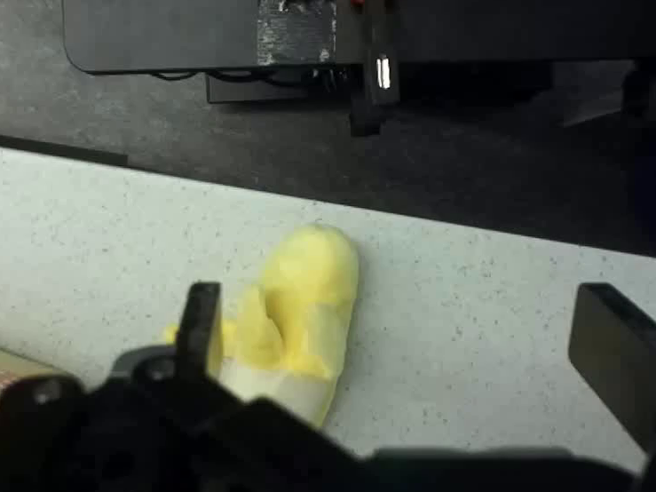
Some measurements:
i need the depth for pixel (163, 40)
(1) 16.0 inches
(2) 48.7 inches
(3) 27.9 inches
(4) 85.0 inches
1
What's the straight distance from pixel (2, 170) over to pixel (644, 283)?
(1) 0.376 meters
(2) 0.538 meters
1
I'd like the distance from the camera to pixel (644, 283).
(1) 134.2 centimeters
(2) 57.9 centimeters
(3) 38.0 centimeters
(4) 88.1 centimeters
3
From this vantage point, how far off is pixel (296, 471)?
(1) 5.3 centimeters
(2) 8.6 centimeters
2
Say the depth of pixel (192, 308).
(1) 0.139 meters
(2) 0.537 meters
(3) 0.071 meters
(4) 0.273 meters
1
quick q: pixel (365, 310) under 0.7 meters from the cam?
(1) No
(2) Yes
2
